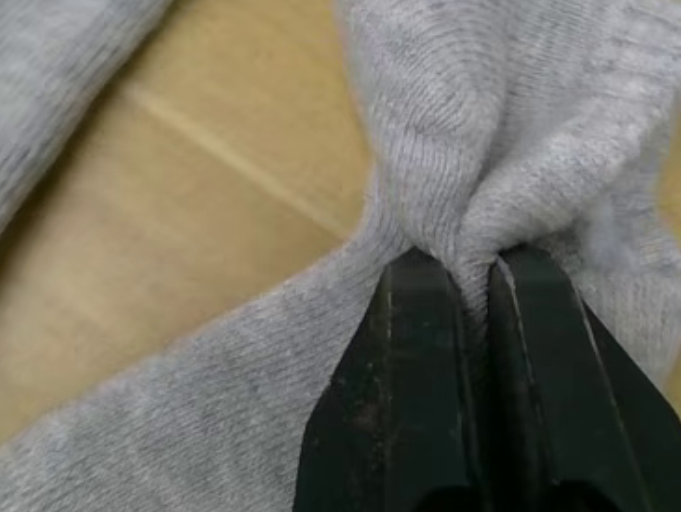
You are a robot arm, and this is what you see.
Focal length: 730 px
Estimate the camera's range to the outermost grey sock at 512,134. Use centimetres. 9.9 centimetres
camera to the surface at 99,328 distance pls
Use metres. 0.108 metres
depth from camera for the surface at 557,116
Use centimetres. 9.9 centimetres
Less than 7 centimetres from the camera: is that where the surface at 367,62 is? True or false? false
